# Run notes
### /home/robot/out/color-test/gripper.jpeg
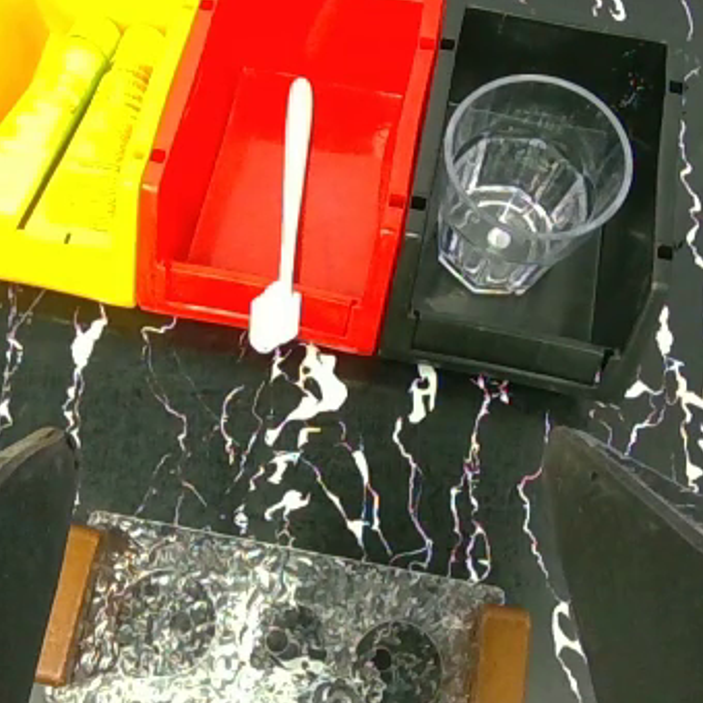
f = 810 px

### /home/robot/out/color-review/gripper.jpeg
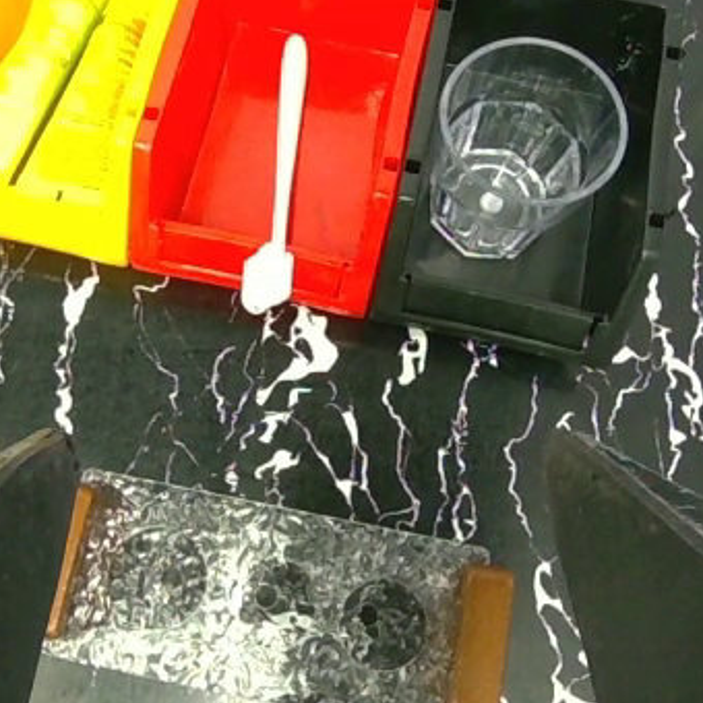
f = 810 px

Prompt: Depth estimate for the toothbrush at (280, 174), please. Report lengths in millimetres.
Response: 406

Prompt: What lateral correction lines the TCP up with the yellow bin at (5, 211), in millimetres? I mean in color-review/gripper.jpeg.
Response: 154 to the left

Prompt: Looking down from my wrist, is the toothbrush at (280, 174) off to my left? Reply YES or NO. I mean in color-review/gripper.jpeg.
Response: YES

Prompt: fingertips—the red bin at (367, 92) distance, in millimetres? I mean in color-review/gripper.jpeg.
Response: 352

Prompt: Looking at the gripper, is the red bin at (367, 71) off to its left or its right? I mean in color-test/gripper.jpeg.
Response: right

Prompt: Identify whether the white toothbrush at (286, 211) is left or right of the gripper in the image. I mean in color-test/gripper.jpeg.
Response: left

